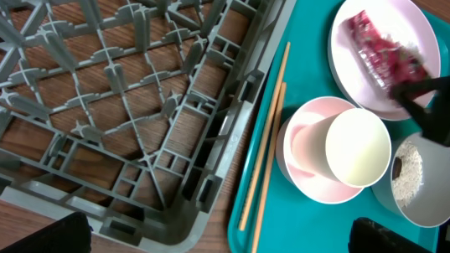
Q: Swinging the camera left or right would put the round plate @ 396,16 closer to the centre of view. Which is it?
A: right
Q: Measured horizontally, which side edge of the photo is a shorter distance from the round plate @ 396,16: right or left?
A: right
